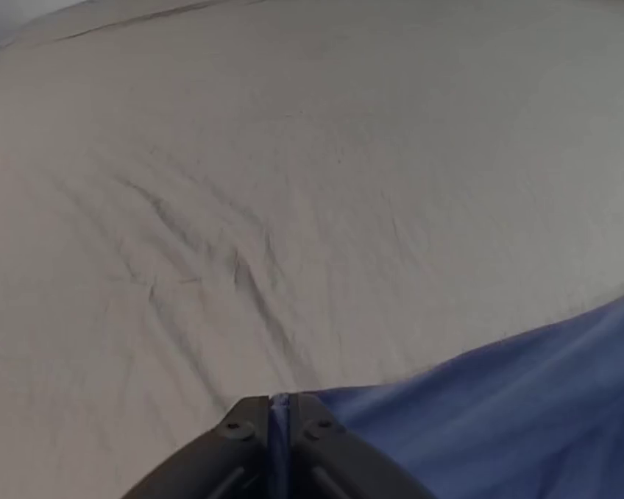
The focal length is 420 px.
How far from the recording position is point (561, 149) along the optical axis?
35.9 cm

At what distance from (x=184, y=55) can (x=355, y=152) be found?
351 millimetres

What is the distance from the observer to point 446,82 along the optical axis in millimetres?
448

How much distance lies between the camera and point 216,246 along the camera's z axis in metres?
0.307

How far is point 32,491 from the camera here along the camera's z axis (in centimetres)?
18.8

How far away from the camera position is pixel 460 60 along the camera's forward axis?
485 mm

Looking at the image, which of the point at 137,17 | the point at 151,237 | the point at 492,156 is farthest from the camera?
the point at 137,17

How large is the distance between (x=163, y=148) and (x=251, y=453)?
1.216 ft

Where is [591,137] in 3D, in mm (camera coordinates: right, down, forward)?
(297, -112, 369)

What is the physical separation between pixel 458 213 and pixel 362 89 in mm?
207

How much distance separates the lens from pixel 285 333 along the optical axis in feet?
0.846

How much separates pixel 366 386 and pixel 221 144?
271 millimetres

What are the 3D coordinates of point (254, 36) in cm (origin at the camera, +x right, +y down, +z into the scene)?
(-8.4, -32.3, 57.4)

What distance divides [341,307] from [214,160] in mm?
195

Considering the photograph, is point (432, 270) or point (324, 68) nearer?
point (432, 270)

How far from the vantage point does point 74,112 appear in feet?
1.552

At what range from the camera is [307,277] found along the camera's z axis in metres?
0.285

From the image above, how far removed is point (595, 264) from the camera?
0.271 meters

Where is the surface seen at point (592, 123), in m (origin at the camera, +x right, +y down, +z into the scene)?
(0.315, -0.133, 0.385)

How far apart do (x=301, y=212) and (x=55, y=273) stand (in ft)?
0.681

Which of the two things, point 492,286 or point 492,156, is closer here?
point 492,286

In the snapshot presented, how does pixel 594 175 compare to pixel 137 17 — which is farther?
pixel 137 17

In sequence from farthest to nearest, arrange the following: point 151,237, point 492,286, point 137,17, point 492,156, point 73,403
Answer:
point 137,17
point 492,156
point 151,237
point 492,286
point 73,403
